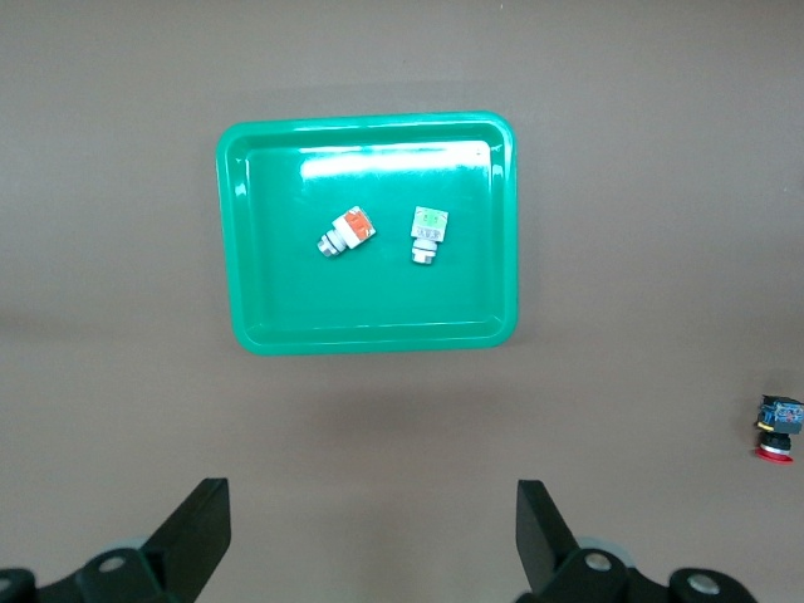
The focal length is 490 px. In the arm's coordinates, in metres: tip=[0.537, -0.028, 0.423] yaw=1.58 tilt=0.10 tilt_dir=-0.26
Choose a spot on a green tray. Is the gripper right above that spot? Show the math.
Green tray: pixel (377, 322)
Going straight down, the gripper lands at: (406, 292)
Error right in the image ~ -0.036 m
Error up in the image ~ -0.036 m
Image right, in the arm's axes = (cos(yaw), sin(yaw)) = (cos(1.58), sin(1.58)) = (-0.009, 1.000)
Image up, in the arm's axes = (-sin(yaw), cos(yaw)) = (-1.000, -0.009)
Move = error right * image right + error up * image up = -0.036 * (-0.009, 1.000) + (-0.036) * (-1.000, -0.009) = (0.036, -0.036) m
New position = tip + move = (0.537, -0.028) + (0.036, -0.036) = (0.573, -0.064) m
Distance to move = sqrt(0.036**2 + (-0.036)**2) = 0.051 m
Lined up (within 0.02 m)? 0.051 >= 0.02, so no
